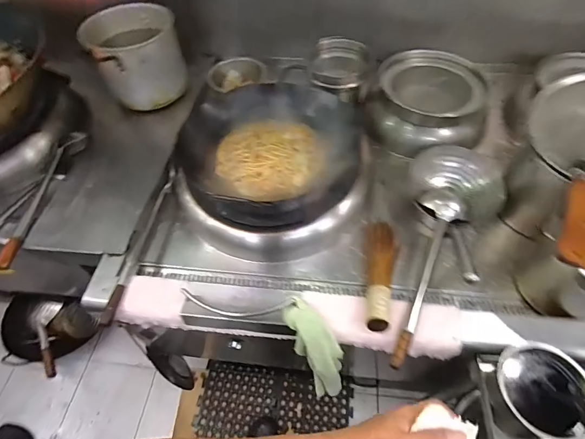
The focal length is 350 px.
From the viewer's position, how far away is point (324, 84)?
3.647ft

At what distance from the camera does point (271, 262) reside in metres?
0.900

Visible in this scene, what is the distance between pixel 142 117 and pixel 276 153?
57.9cm

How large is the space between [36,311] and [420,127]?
167.8 cm

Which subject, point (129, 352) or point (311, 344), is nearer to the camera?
point (311, 344)

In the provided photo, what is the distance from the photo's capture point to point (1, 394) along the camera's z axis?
147.6 cm

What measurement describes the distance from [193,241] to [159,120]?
1.802 feet

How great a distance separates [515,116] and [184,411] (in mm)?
1593

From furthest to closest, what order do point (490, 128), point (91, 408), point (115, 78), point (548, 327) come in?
point (91, 408), point (490, 128), point (115, 78), point (548, 327)

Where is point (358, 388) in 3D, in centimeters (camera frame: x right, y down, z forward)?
(26.1, 67.1, 137.2)

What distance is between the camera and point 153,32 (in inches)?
39.56

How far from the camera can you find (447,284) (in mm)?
880

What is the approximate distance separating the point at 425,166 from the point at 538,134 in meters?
0.274

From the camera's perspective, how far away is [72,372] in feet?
4.846

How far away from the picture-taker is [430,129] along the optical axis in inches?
42.98

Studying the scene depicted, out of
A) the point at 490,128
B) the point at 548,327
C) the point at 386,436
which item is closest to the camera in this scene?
the point at 386,436

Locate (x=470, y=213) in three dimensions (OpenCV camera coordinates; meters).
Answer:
(0.496, -0.017, 0.966)

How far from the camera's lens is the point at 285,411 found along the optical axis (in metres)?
1.372

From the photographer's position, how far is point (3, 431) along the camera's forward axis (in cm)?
133.0

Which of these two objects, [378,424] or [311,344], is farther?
[311,344]

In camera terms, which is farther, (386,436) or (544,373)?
(544,373)

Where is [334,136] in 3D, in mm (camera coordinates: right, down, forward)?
(112, -221, 925)

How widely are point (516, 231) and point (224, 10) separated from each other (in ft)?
3.933
